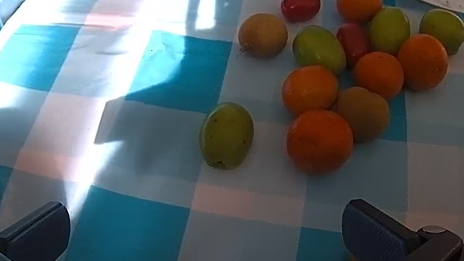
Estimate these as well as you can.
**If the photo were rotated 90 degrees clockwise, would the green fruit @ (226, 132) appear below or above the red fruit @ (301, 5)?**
Above.

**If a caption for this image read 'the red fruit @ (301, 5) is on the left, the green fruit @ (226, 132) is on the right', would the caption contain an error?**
Yes.

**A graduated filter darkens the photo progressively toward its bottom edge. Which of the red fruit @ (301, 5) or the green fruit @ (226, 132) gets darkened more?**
The green fruit.

